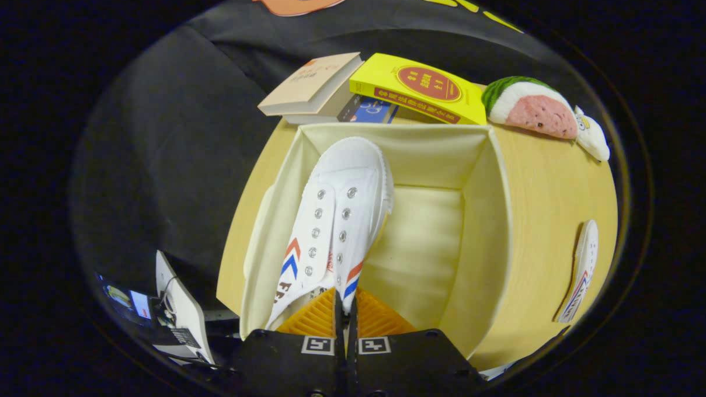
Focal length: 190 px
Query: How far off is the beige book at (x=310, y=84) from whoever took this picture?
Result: 12.2 in
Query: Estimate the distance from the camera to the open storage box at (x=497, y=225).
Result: 4.4 in
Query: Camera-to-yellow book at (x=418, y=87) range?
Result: 10.8 in
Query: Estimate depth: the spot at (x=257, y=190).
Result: 16.7 in
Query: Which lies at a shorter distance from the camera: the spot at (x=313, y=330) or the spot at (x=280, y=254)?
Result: the spot at (x=313, y=330)
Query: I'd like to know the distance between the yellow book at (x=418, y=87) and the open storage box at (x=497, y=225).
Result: 12.0 in
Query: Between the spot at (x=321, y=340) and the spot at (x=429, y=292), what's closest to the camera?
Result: the spot at (x=321, y=340)
